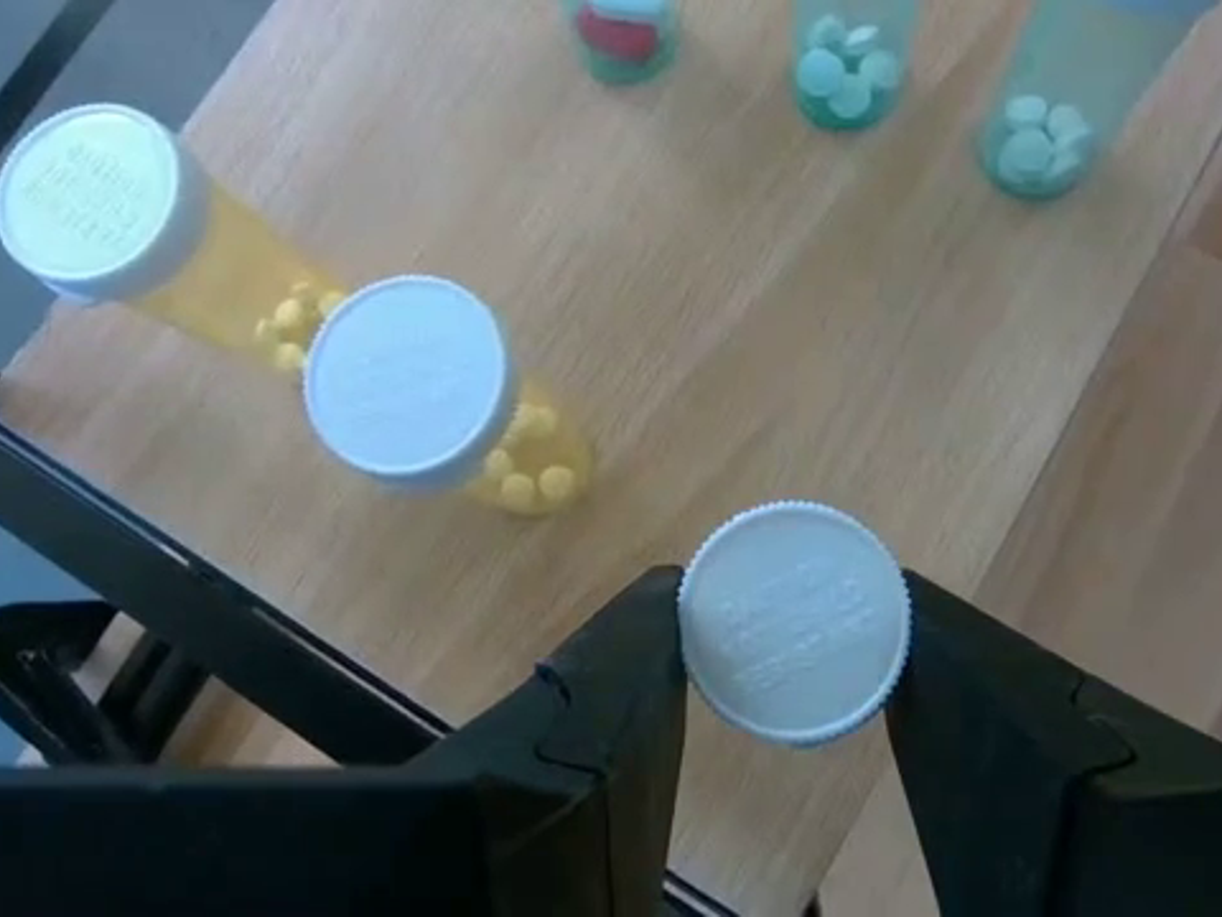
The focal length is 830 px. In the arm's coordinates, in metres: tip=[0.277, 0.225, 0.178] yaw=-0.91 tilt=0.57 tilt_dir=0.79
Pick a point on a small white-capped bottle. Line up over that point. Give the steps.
Small white-capped bottle: pixel (790, 620)
Going straight down, the gripper lands at: (797, 609)
Error right in the image: about -0.001 m
Error up in the image: about -0.002 m
Image right, in the arm's axes = (cos(yaw), sin(yaw)) = (cos(-0.91), sin(-0.91)) = (0.614, -0.790)
Image up, in the arm's axes = (-sin(yaw), cos(yaw)) = (0.790, 0.614)
Move = error right * image right + error up * image up = -0.001 * (0.614, -0.790) + (-0.002) * (0.790, 0.614) = (-0.002, 0.000) m
Target = tip + move = (0.277, 0.225) + (-0.002, 0.000) = (0.275, 0.225) m
Distance to move = sqrt((-0.002)^2 + 0.000^2) = 0.002 m
Lined up before the move (within 0.02 m)? 0.002 < 0.02, so yes
